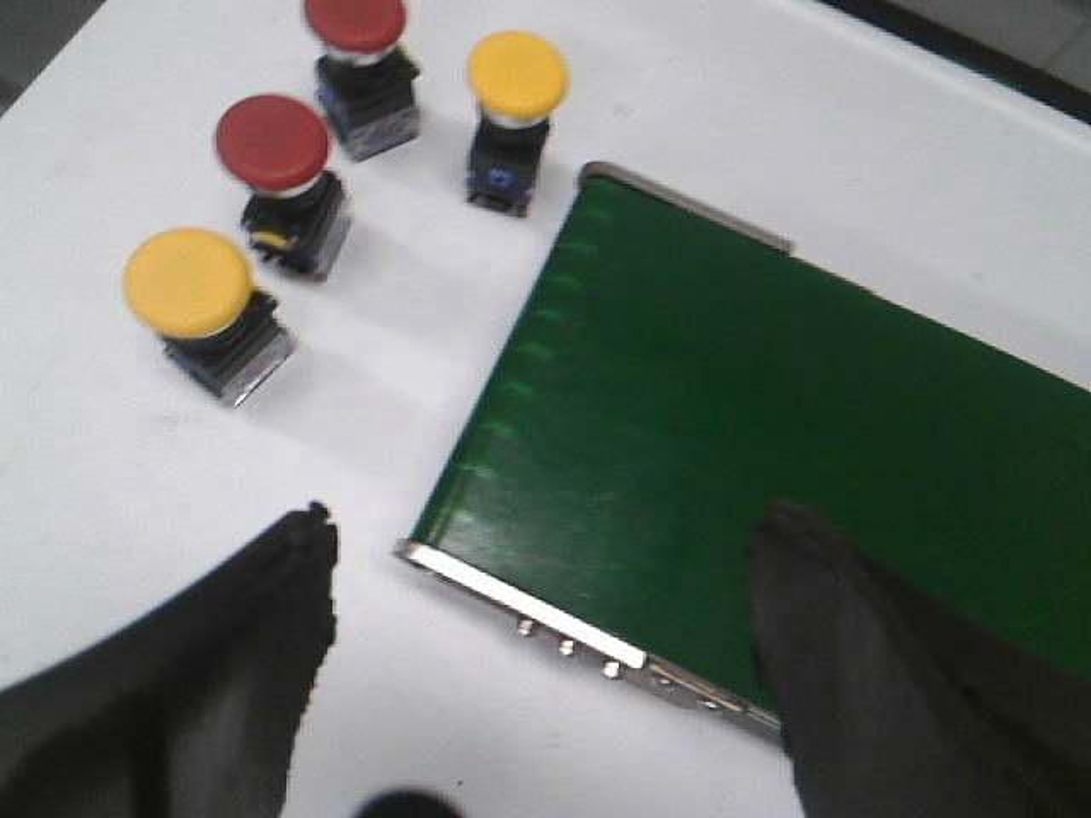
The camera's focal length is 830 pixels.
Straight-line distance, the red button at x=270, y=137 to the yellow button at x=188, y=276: 6 centimetres.
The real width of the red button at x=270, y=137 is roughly 4 centimetres.
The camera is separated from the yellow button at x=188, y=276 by 26 centimetres.
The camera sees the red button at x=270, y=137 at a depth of 29 centimetres.
